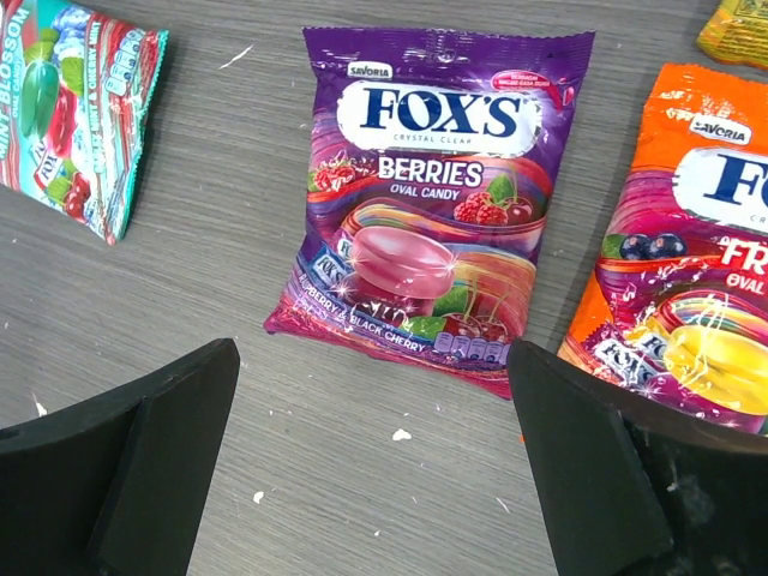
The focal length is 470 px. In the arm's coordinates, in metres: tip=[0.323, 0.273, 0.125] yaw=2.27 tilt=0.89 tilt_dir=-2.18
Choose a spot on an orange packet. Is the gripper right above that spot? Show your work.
Orange packet: at (670, 324)
Spot straight below the gripper: (426, 326)
Offset right in the image: about 0.106 m
Offset up in the image: about 0.003 m
Image right, in the arm's axes = (cos(yaw), sin(yaw)) = (cos(2.27), sin(2.27)) = (-0.644, 0.765)
Image up, in the arm's axes = (-sin(yaw), cos(yaw)) = (-0.765, -0.644)
Move = offset right * image right + offset up * image up = 0.106 * (-0.644, 0.765) + 0.003 * (-0.765, -0.644) = (-0.071, 0.079) m
New position = tip + move = (0.323, 0.273) + (-0.071, 0.079) = (0.252, 0.352) m
Distance to move = sqrt((-0.071)^2 + 0.079^2) = 0.106 m
Lined up (within 0.02 m)? 0.106 >= 0.02, so no
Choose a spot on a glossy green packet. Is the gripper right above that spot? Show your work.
Glossy green packet: at (78, 66)
Spot straight below the gripper: (426, 326)
Offset right in the image: about -0.214 m
Offset up in the image: about 0.153 m
Image right, in the arm's axes = (cos(yaw), sin(yaw)) = (cos(2.27), sin(2.27)) = (-0.644, 0.765)
Image up, in the arm's axes = (-sin(yaw), cos(yaw)) = (-0.765, -0.644)
Move = offset right * image right + offset up * image up = -0.214 * (-0.644, 0.765) + 0.153 * (-0.765, -0.644) = (0.021, -0.262) m
New position = tip + move = (0.323, 0.273) + (0.021, -0.262) = (0.344, 0.011) m
Distance to move = sqrt(0.021^2 + (-0.262)^2) = 0.263 m
Lined up (within 0.02 m)? 0.263 >= 0.02, so no
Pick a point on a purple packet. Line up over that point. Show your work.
Purple packet: at (441, 129)
Spot straight below the gripper: (426, 326)
Offset right in the image: about 0.007 m
Offset up in the image: about 0.094 m
Image right, in the arm's axes = (cos(yaw), sin(yaw)) = (cos(2.27), sin(2.27)) = (-0.644, 0.765)
Image up, in the arm's axes = (-sin(yaw), cos(yaw)) = (-0.765, -0.644)
Move = offset right * image right + offset up * image up = 0.007 * (-0.644, 0.765) + 0.094 * (-0.765, -0.644) = (-0.076, -0.055) m
New position = tip + move = (0.323, 0.273) + (-0.076, -0.055) = (0.247, 0.218) m
Distance to move = sqrt((-0.076)^2 + (-0.055)^2) = 0.094 m
Lined up before moving (within 0.02 m)? 0.094 >= 0.02, so no
